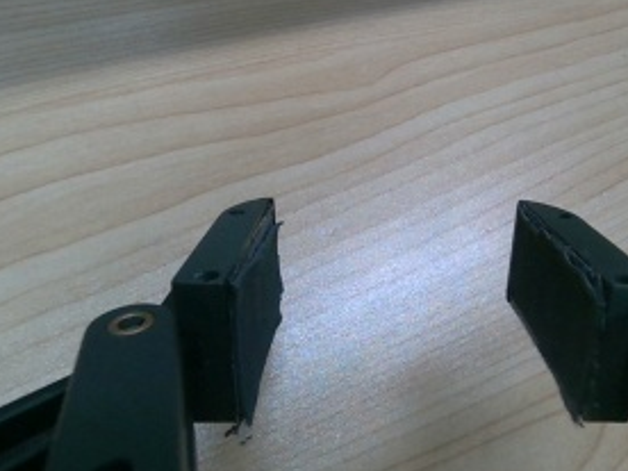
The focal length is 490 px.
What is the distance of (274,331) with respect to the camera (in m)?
0.116

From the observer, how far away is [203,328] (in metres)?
0.078

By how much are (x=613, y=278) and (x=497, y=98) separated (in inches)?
4.75

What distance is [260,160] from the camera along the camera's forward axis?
0.146m

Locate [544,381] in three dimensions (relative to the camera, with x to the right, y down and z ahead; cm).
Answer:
(6.0, 3.8, 12.1)

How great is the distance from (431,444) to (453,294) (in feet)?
0.131

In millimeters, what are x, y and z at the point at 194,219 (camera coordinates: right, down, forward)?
(-31, -4, 134)

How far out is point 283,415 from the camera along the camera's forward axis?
0.365ft

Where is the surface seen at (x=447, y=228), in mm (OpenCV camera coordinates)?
(39, -2, 143)

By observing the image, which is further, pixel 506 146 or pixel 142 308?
pixel 506 146

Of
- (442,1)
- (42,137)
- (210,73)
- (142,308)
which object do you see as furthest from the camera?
(442,1)

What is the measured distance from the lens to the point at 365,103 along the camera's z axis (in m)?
0.164

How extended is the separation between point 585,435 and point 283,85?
0.134 meters

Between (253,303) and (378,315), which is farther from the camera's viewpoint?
(378,315)

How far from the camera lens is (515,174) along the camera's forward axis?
157 millimetres

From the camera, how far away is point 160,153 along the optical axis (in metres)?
0.143

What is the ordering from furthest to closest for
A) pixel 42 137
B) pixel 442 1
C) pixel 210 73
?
pixel 442 1
pixel 210 73
pixel 42 137

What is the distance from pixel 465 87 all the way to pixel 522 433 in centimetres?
11.9

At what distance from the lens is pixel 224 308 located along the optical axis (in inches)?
3.00

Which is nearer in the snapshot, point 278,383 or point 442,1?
point 278,383

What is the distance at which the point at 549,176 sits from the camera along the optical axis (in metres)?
0.159

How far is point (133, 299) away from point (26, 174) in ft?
0.151

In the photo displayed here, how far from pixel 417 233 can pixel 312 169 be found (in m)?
0.036
